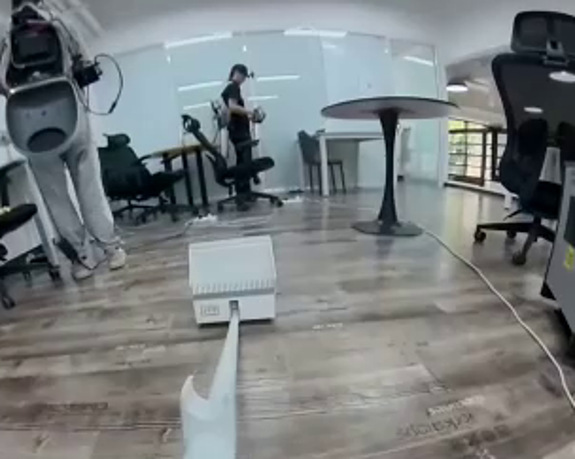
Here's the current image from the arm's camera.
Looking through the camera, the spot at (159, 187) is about 267.1 cm away.
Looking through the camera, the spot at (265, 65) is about 409.7 cm away.
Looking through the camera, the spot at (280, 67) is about 415.3 cm away.
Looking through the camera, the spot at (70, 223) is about 122.0 cm away.
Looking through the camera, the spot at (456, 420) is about 42.9 cm away.
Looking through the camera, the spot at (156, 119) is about 379.3 cm away.
